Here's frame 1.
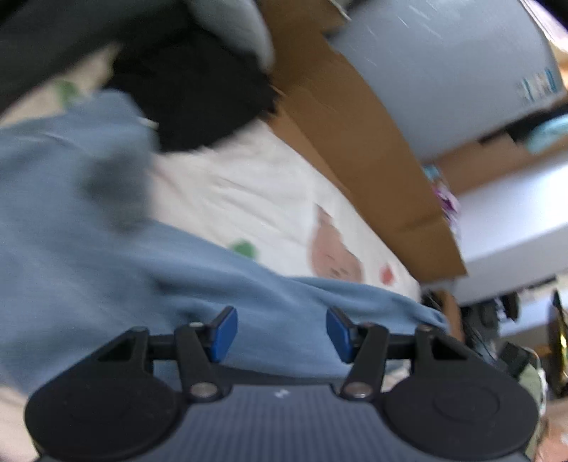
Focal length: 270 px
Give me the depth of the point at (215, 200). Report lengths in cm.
36.9cm
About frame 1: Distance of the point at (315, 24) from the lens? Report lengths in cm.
44.7cm
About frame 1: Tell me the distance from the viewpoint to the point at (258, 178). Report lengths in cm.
45.1cm
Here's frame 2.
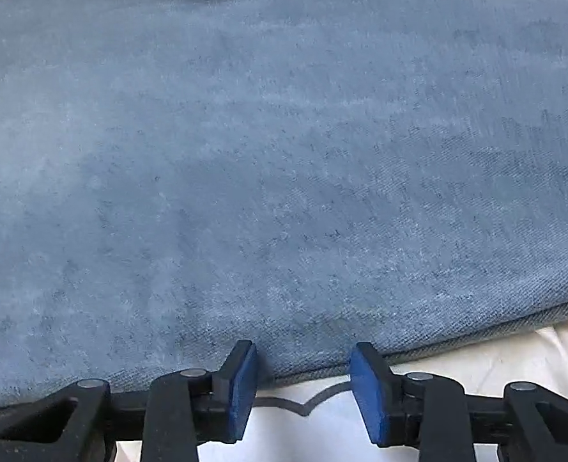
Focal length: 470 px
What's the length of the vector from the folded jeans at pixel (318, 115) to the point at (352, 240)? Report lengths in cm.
5.9cm
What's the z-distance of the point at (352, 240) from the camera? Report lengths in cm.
17.0cm
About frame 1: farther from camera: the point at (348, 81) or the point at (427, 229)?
the point at (427, 229)
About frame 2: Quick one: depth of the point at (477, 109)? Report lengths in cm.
19.0cm
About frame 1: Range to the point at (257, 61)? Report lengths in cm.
36.5cm
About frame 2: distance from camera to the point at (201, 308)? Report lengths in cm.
17.1cm
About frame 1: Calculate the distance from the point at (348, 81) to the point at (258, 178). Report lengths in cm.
35.2cm
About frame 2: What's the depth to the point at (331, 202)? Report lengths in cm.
17.6cm
